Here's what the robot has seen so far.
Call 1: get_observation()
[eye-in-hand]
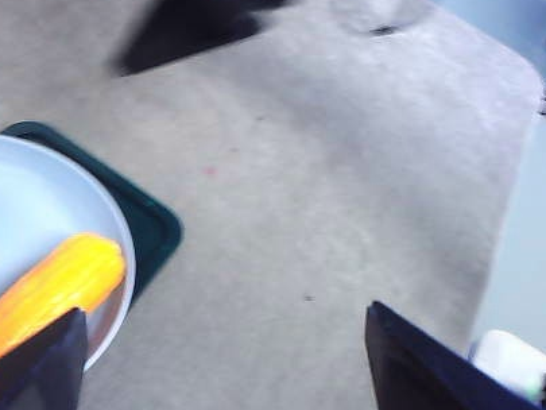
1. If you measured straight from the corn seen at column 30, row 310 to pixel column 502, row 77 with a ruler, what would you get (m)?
roughly 0.654 m
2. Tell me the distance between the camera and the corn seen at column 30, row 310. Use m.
roughly 0.356 m
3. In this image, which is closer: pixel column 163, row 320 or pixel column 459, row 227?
pixel column 163, row 320
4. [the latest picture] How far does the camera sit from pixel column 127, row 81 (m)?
roughly 0.560 m
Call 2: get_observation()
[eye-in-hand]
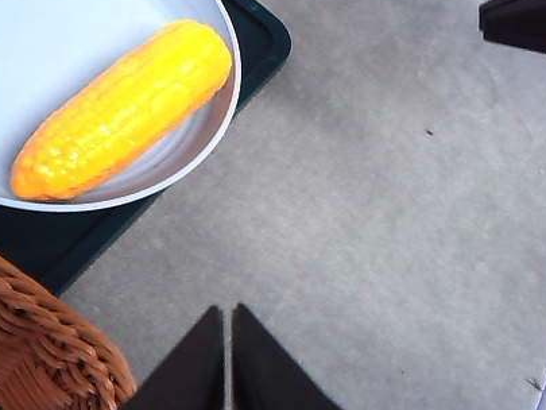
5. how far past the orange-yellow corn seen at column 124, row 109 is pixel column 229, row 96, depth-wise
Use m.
roughly 0.047 m
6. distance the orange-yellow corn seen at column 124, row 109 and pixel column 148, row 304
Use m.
roughly 0.097 m
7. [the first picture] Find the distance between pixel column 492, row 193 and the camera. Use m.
roughly 0.649 m
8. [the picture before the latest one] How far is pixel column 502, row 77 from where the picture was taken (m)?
roughly 0.794 m
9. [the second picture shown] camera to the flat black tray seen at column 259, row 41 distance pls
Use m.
roughly 0.400 m
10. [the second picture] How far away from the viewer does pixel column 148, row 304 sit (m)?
roughly 0.303 m
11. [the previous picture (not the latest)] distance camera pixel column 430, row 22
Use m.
roughly 0.819 m
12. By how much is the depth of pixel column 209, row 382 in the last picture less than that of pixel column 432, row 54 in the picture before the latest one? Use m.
0.677 m
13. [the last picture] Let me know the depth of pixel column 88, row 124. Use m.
roughly 0.285 m
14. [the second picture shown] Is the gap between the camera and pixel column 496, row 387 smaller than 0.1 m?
no
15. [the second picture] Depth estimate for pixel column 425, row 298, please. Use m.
roughly 0.361 m
